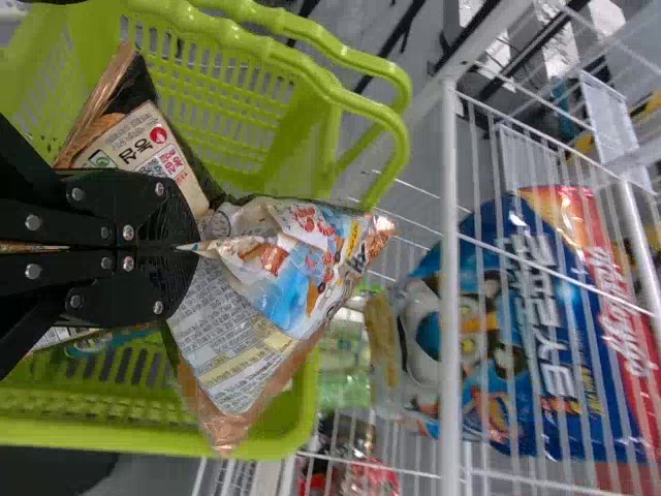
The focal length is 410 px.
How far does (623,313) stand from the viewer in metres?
0.39

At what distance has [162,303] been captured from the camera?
0.489ft

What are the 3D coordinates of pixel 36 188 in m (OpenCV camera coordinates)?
(-0.073, -0.014, 0.099)

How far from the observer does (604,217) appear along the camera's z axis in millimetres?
461

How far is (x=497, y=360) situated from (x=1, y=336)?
0.40 meters

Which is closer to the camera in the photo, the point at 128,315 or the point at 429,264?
the point at 128,315

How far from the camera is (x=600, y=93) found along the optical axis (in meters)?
1.71

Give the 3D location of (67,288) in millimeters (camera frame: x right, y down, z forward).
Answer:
(-72, 12, 109)

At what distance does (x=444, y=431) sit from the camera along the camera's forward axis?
241 millimetres

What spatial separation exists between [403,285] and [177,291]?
39.4 centimetres

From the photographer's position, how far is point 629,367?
14.45 inches

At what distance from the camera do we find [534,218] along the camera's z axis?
428 mm

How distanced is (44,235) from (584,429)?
419 millimetres

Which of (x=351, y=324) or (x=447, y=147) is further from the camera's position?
(x=351, y=324)

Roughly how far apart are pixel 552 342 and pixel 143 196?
1.238 feet

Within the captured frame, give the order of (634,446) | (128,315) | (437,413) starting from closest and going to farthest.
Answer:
(128,315)
(634,446)
(437,413)

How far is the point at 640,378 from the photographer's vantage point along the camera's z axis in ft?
1.19

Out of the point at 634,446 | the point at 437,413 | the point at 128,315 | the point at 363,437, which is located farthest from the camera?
the point at 363,437

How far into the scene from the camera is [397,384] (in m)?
0.47

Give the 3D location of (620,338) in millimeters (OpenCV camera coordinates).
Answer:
(266, 87, 377)

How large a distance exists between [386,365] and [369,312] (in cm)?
8.5

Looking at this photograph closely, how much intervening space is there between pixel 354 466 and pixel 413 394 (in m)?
0.17

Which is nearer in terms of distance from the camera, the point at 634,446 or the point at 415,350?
the point at 634,446
